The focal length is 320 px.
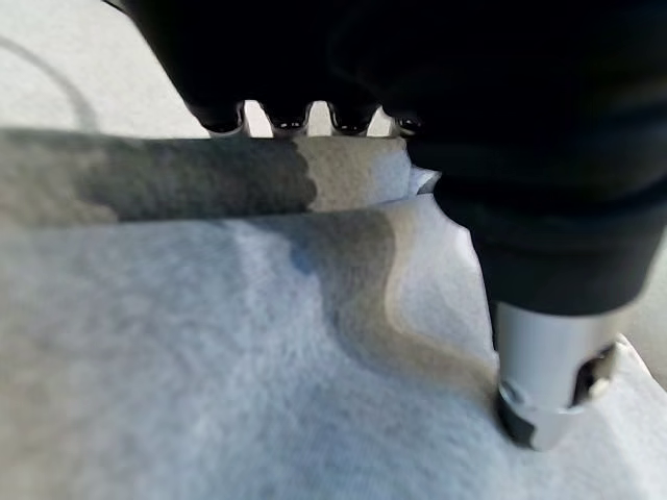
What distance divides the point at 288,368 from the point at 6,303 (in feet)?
0.182

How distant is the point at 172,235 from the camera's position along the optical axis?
0.258 feet

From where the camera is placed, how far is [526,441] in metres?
0.093

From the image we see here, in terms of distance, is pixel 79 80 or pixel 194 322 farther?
pixel 79 80

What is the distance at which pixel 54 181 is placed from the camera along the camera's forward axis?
0.226 feet

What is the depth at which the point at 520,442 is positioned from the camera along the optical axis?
0.095 m

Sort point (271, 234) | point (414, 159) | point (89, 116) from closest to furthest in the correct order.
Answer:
point (414, 159)
point (271, 234)
point (89, 116)

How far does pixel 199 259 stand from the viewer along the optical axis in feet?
0.258

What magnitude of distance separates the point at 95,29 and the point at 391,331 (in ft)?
0.678

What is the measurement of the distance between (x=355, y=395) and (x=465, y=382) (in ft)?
0.121

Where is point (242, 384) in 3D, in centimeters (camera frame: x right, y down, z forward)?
(-2.2, 2.6, 7.3)

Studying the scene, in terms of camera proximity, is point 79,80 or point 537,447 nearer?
point 537,447

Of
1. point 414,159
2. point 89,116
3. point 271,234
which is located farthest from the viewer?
point 89,116

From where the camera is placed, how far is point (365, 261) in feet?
0.357

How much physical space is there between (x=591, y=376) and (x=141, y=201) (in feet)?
0.356

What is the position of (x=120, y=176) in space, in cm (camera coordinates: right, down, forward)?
(-5.1, -2.2, 7.6)

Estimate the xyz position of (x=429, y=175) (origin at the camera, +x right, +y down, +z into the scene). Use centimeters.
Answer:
(3.7, -3.9, 13.5)

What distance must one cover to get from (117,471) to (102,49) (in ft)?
0.634

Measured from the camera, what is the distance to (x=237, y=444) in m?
0.068

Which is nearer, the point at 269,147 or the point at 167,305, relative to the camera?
the point at 167,305

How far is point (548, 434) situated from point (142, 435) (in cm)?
9.8

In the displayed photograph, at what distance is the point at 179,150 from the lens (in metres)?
0.084

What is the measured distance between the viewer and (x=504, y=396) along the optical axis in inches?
3.41
